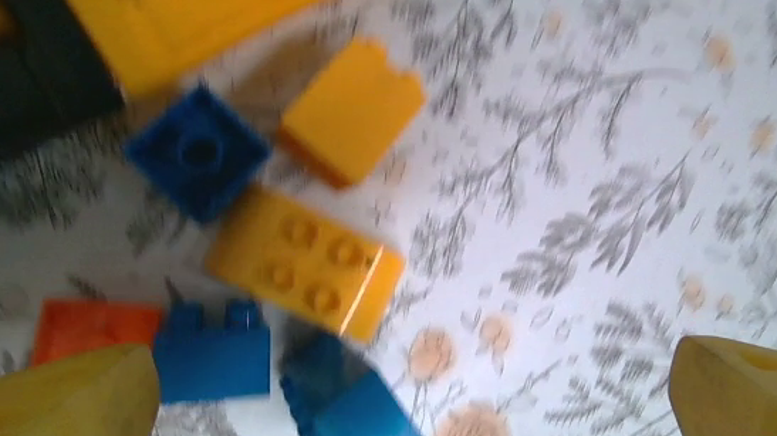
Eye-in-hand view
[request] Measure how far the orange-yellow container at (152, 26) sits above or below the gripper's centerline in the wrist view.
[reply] Up by 1.6 in
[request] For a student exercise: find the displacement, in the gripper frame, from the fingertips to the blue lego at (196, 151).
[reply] Left by 2.6 in, up by 0.0 in, forward by 3.4 in
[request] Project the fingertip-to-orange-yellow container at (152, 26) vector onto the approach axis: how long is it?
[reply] 3.1 in
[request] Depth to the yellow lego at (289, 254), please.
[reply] 6.8 in
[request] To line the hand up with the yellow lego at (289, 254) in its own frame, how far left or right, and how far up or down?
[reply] Left by 1.5 in, down by 1.2 in
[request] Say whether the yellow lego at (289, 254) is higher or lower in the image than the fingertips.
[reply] Higher
